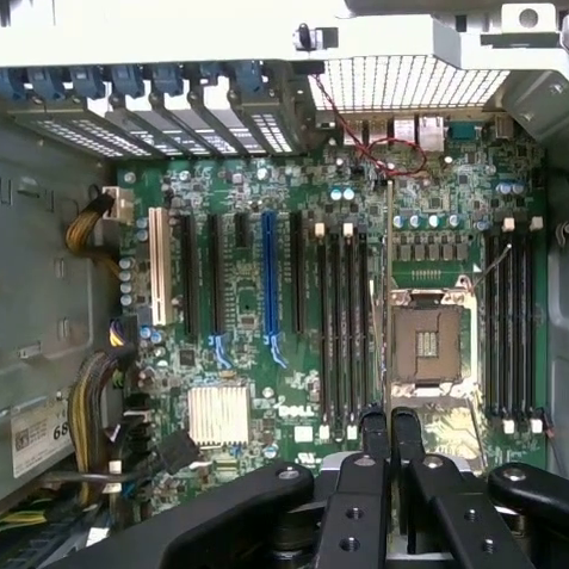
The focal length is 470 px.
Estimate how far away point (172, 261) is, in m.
0.355
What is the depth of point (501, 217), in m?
0.345
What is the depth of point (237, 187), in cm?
35.3
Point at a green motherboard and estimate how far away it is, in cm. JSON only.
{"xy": [295, 314], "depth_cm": 35.0}
